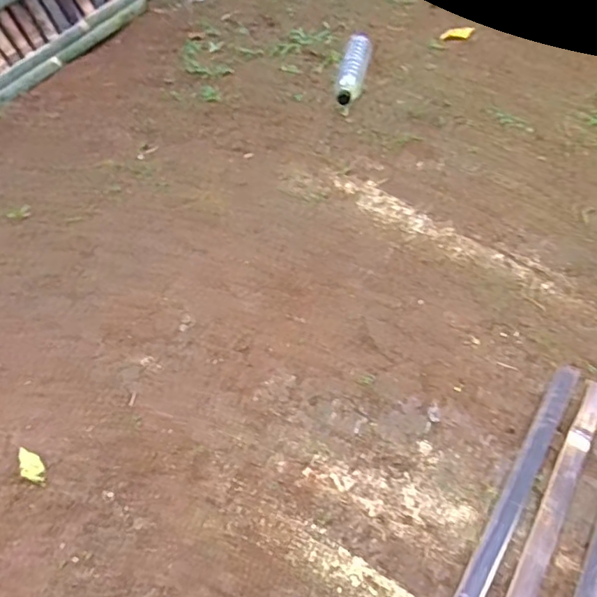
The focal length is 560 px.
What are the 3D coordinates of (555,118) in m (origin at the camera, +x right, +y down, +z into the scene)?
(0.551, -0.386, 1.193)

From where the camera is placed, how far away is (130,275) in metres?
0.988

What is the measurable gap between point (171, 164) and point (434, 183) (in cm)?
56.4

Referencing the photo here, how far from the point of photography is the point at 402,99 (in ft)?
4.211

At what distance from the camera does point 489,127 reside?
1190 mm

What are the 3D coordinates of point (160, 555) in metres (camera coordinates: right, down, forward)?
(-0.166, 0.309, 0.669)

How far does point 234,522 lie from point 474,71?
1.170m

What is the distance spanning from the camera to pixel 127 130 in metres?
1.321

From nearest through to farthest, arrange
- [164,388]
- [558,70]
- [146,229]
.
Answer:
[164,388], [146,229], [558,70]

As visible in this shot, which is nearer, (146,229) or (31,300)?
(31,300)

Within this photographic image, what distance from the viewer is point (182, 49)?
1570mm

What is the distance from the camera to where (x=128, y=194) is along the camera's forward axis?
114.6cm

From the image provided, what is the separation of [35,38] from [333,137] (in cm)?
89.9

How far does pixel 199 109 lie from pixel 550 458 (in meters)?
1.094

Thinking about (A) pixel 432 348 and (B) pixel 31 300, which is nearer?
(A) pixel 432 348

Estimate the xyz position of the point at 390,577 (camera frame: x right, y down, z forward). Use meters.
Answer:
(0.103, 0.314, 0.626)

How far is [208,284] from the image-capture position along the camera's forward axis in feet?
3.155

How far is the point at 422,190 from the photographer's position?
3.529 feet

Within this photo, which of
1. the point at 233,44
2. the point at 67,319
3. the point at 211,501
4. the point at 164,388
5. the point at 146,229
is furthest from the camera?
the point at 233,44

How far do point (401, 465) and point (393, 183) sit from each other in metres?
0.586

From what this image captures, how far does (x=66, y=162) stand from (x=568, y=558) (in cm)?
118.7

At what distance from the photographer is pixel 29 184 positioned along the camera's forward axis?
1209 mm

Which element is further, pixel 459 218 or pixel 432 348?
pixel 459 218
